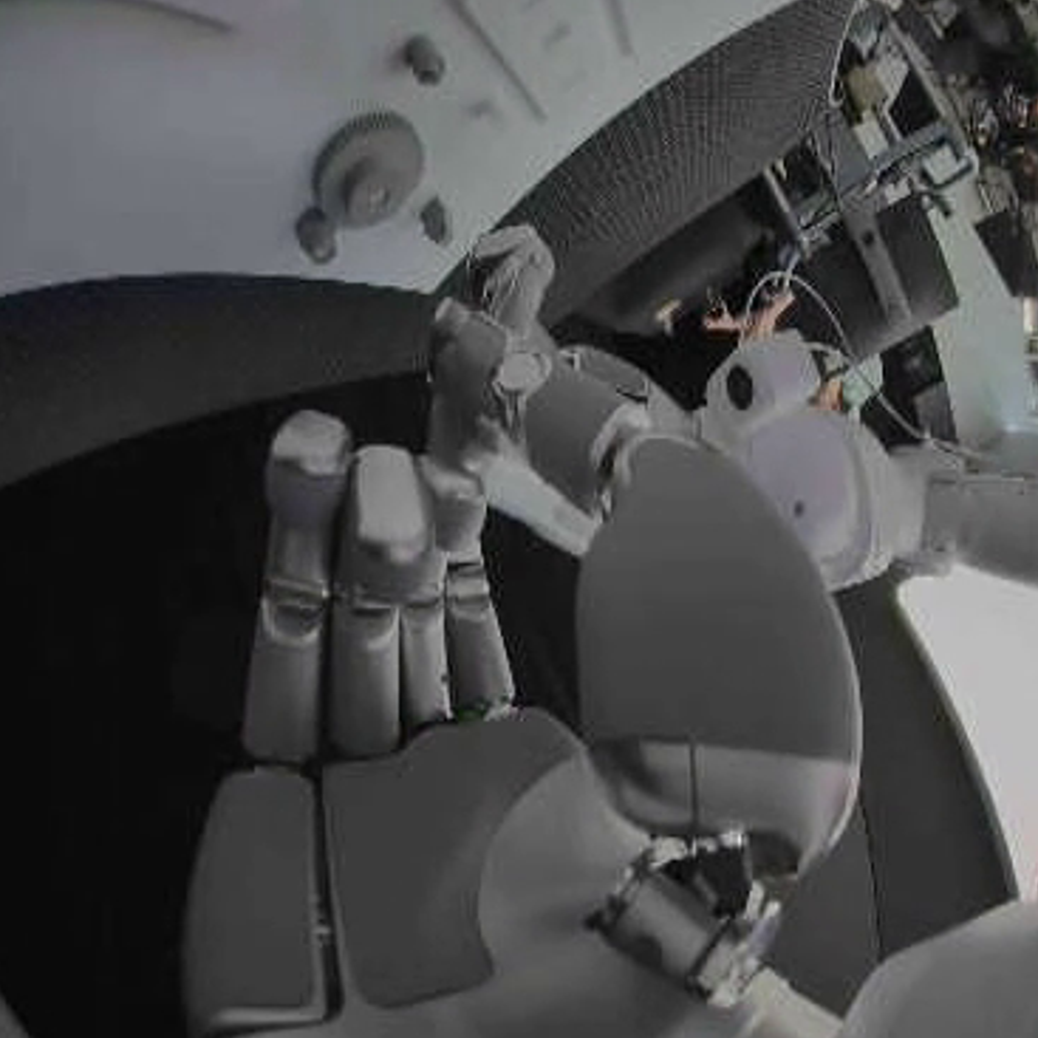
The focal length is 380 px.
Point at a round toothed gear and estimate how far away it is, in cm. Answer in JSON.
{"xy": [369, 168], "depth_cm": 15.6}
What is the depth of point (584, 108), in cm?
21.0
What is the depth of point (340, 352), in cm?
34.9
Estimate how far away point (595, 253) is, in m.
0.493
